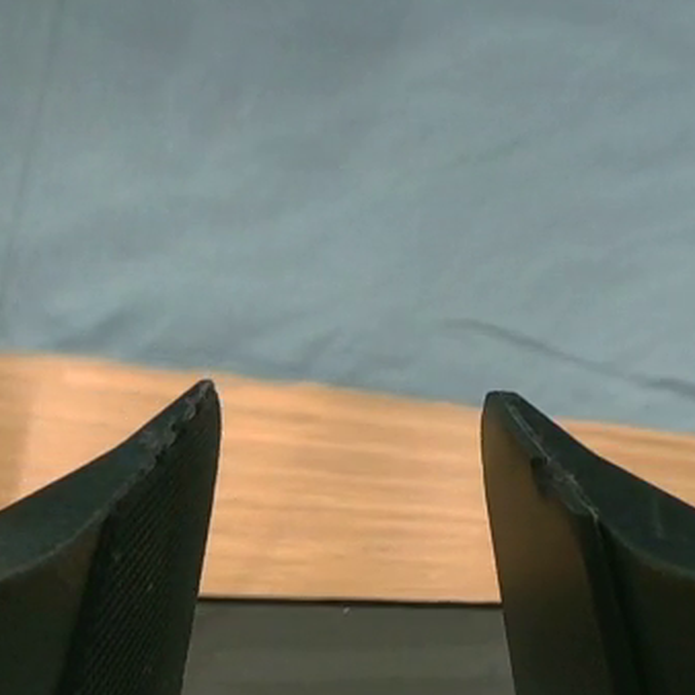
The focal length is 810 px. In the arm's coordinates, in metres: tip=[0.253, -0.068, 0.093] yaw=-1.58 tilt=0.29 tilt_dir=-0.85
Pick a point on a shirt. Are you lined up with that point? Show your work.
Shirt: at (537, 93)
Going straight down, the gripper lands at: (287, 169)
Offset right in the picture: about 0.068 m
Offset up in the picture: about 0.016 m
Picture right, in the arm's axes = (cos(yaw), sin(yaw)) = (cos(-1.58), sin(-1.58)) = (-0.009, -1.000)
Picture up, in the arm's axes = (-sin(yaw), cos(yaw)) = (1.000, -0.009)
Move = offset right * picture right + offset up * picture up = 0.068 * (-0.009, -1.000) + 0.016 * (1.000, -0.009) = (0.015, -0.068) m
Target = tip + move = (0.253, -0.068) + (0.015, -0.068) = (0.268, -0.136) m
Length of the move = sqrt(0.015^2 + (-0.068)^2) = 0.070 m
Lined up (within 0.02 m)? 0.070 >= 0.02, so no
